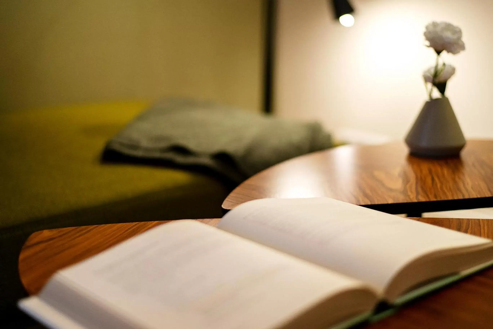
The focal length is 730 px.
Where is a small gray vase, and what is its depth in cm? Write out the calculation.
Location: (435, 131)
Edge pixels: (429, 157), (444, 96)
Apparent span = √((444 - 429)² + (157 - 96)²) = 63 px
True span ≈ 11.4 cm
Distance from the camera = focal length × true span / apparent span = 730 × 11.4 / 63 = 132.1 cm
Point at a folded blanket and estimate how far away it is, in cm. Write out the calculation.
Location: (215, 138)
Edge pixels: (117, 134), (332, 142)
Apparent span = √((332 - 117)² + (142 - 134)²) = 215 px
True span ≈ 47.2 cm
Distance from the camera = focal length × true span / apparent span = 730 × 47.2 / 215 = 160.3 cm
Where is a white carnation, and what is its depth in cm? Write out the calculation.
Location: (444, 37)
Edge pixels: (426, 28), (465, 48)
Apparent span = √((465 - 426)² + (48 - 28)²) = 44 px
True span ≈ 7.7 cm
Distance from the camera = focal length × true span / apparent span = 730 × 7.7 / 44 = 127.8 cm
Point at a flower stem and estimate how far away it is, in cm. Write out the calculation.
Location: (434, 75)
Edge pixels: (430, 99), (439, 53)
Apparent span = √((439 - 430)² + (99 - 53)²) = 47 px
True span ≈ 8.5 cm
Distance from the camera = focal length × true span / apparent span = 730 × 8.5 / 47 = 132.0 cm
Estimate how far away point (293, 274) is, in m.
0.781
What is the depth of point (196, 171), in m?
1.494
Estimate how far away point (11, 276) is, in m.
1.210
